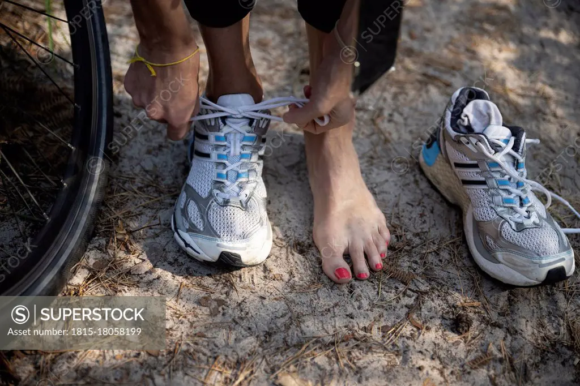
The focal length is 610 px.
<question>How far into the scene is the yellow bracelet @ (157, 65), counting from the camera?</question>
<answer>59.0 centimetres</answer>
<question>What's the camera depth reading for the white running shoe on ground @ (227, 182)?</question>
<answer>65.7 centimetres</answer>
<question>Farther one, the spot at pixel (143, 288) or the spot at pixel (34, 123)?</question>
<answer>the spot at pixel (34, 123)</answer>
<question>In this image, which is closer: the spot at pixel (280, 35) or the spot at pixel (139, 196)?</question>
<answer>the spot at pixel (139, 196)</answer>
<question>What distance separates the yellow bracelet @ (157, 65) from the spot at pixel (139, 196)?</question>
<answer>17.7 centimetres</answer>
